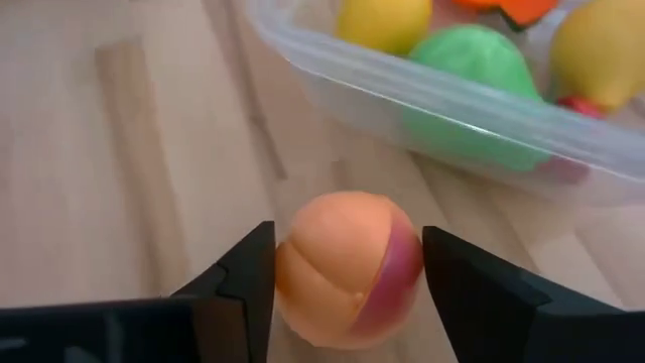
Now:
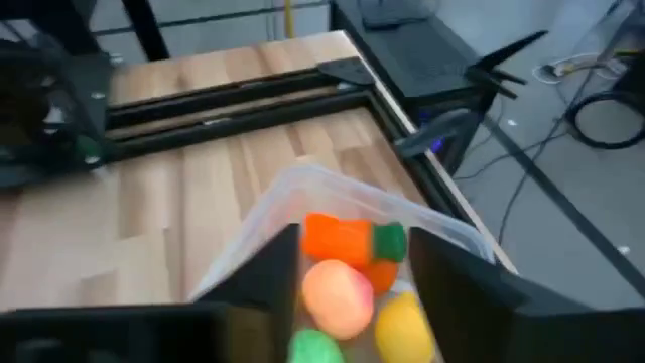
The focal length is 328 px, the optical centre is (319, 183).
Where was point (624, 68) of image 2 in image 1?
out of view
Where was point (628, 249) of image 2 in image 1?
out of view
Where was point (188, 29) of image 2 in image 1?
out of view
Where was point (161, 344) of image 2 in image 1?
on the gripper
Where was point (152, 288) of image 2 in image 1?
[190, 52]
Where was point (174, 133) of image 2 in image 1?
out of view
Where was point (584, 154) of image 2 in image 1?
out of view
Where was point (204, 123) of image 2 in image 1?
out of view
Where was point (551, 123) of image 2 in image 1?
out of view
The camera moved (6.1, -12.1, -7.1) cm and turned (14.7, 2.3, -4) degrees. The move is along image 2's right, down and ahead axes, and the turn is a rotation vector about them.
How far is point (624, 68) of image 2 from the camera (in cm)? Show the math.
In image 1: out of view, so can't triangulate
Depth by eye ≈ 194.8 cm
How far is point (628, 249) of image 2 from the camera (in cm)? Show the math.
In image 1: out of view, so can't triangulate
Depth by eye ≈ 125.9 cm
